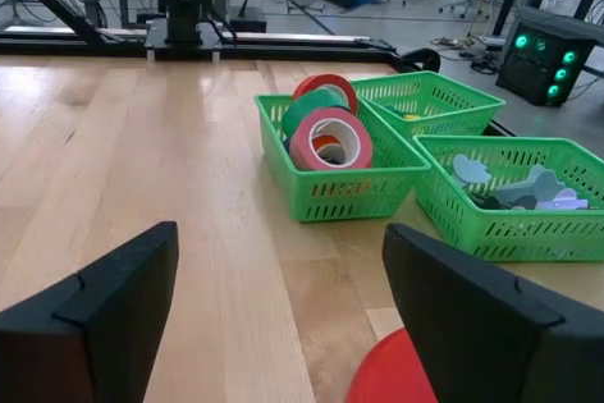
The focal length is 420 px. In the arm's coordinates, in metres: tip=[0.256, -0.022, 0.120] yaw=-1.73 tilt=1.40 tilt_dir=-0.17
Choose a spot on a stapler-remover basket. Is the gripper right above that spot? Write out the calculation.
Stapler-remover basket: pixel (536, 192)
Where the gripper would land: below the image
Gap right in the image: about 0.234 m
Gap up in the image: about 0.201 m
Image right, in the arm's axes = (cos(yaw), sin(yaw)) = (cos(-1.73), sin(-1.73)) = (-0.159, -0.987)
Image up, in the arm's axes = (-sin(yaw), cos(yaw)) = (0.987, -0.159)
Move = gap right * image right + gap up * image up = 0.234 * (-0.159, -0.987) + 0.201 * (0.987, -0.159) = (0.161, -0.263) m
Goal = tip + move = (0.256, -0.022) + (0.161, -0.263) = (0.417, -0.285) m
Length of the move = sqrt(0.161^2 + (-0.263)^2) = 0.308 m
Lined up (within 0.02 m)? 0.308 >= 0.02, so no
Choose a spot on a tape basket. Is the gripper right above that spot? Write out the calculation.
Tape basket: pixel (341, 160)
Where the gripper would land: below the image
Gap right in the image: about 0.071 m
Gap up in the image: about 0.219 m
Image right, in the arm's axes = (cos(yaw), sin(yaw)) = (cos(-1.73), sin(-1.73)) = (-0.159, -0.987)
Image up, in the arm's axes = (-sin(yaw), cos(yaw)) = (0.987, -0.159)
Move = gap right * image right + gap up * image up = 0.071 * (-0.159, -0.987) + 0.219 * (0.987, -0.159) = (0.205, -0.105) m
Goal = tip + move = (0.256, -0.022) + (0.205, -0.105) = (0.461, -0.127) m
Length of the move = sqrt(0.205^2 + (-0.105)^2) = 0.230 m
Lined up (within 0.02 m)? 0.230 >= 0.02, so no
